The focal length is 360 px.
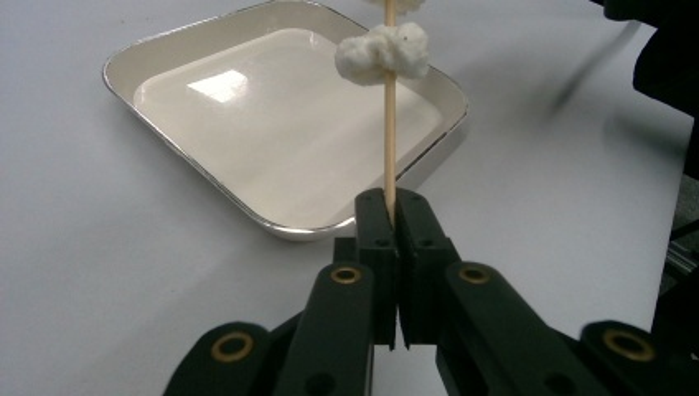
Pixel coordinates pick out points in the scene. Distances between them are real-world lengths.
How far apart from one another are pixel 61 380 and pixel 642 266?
24.3cm

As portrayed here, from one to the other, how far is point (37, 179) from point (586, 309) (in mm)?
240

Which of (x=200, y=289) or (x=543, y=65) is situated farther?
(x=543, y=65)

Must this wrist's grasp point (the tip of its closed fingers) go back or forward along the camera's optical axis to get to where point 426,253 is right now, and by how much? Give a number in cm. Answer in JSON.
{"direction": "back", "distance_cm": 3.9}

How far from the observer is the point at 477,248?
0.544 ft

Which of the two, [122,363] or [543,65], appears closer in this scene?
[122,363]

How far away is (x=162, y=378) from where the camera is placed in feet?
0.369

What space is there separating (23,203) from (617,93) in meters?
0.381

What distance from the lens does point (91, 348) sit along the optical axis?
11.4 centimetres

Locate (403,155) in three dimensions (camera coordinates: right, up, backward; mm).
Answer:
(28, 23, -192)

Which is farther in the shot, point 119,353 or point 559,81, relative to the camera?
point 559,81

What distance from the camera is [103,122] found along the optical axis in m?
0.172

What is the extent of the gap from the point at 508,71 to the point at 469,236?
0.170m

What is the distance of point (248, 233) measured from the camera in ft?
0.489

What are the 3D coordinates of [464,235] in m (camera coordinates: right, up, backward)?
(0.054, -0.017, -0.169)

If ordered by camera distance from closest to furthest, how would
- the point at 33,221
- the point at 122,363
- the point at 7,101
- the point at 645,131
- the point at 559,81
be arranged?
the point at 122,363 → the point at 33,221 → the point at 7,101 → the point at 645,131 → the point at 559,81

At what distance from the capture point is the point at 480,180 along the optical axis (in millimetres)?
194

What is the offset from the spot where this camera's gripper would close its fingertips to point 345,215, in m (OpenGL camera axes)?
(-0.012, 0.000, -0.048)

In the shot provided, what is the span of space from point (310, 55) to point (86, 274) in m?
0.177

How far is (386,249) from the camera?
0.254ft

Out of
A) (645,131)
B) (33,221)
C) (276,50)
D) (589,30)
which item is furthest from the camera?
(589,30)

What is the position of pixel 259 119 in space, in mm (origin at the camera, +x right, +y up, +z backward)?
(-48, 42, -190)

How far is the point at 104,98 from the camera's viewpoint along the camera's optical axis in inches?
7.19

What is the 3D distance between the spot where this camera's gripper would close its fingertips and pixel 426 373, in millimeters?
60

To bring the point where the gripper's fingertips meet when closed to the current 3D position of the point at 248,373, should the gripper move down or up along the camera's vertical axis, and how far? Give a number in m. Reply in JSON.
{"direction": "down", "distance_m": 0.018}

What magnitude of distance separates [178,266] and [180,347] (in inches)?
1.20

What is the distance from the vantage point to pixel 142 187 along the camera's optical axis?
0.154m
